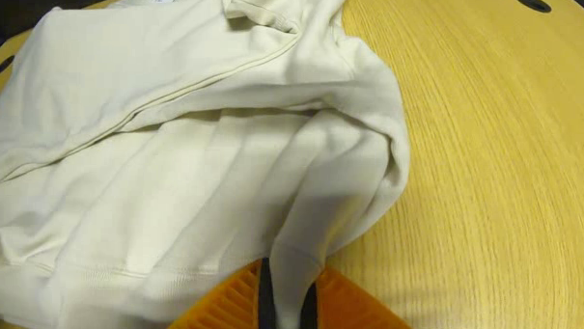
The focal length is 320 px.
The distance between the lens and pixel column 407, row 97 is 210 mm.
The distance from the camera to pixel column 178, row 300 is 138 mm.
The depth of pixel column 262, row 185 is 168 mm.
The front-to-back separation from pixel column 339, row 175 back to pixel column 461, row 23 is 99 mm.
